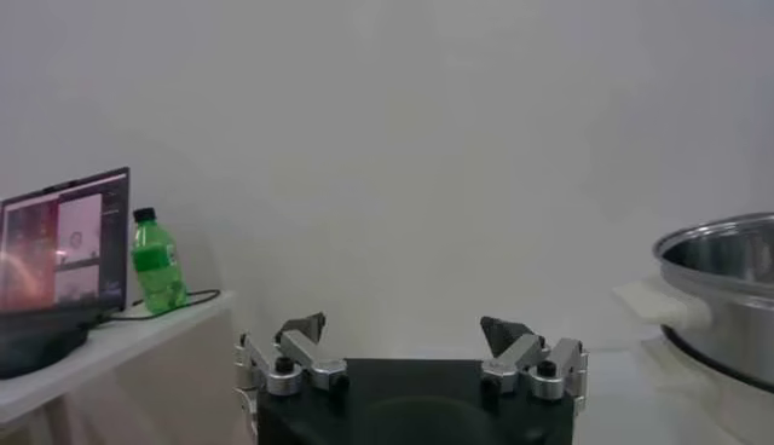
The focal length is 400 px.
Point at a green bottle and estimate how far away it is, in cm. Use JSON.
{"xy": [156, 261], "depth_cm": 61.5}
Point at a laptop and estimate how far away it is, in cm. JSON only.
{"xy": [63, 261], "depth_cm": 74.0}
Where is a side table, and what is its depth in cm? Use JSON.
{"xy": [108, 345], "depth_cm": 50.3}
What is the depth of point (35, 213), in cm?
78.9
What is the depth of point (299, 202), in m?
0.764
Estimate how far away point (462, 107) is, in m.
0.648
